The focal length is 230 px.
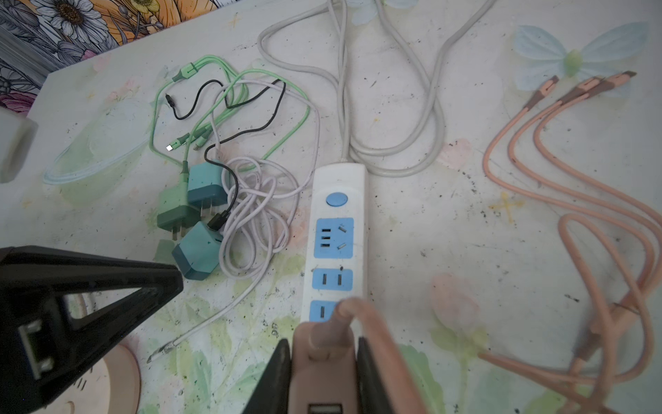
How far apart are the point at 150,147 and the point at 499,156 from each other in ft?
1.475

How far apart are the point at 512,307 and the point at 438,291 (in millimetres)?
52

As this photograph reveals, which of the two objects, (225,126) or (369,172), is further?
(225,126)

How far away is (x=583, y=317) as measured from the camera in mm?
167

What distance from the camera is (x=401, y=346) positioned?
18.6 cm

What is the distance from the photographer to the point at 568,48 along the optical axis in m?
0.245

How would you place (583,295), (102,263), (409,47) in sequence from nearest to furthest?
(102,263) → (583,295) → (409,47)

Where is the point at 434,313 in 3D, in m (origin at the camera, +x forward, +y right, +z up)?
(0.189, 0.084, -0.082)

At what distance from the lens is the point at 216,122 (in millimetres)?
327

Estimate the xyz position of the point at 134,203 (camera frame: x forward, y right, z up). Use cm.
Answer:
(32.2, -27.8, 0.4)

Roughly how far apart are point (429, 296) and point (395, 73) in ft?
0.779

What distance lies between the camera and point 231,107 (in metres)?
0.326

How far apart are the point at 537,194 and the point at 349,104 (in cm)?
19.5

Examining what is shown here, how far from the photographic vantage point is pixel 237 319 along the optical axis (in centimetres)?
22.6

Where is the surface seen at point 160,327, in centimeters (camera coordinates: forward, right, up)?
(24.3, -18.6, -12.3)

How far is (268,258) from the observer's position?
0.756 feet

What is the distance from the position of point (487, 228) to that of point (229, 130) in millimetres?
322

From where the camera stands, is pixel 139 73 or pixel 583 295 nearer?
pixel 583 295

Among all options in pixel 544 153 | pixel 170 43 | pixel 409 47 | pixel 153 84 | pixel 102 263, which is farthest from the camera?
pixel 170 43

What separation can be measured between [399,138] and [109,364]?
0.359m

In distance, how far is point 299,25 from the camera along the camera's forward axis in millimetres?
370

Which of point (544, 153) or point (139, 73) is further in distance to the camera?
point (139, 73)

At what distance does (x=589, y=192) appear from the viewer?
19.4cm
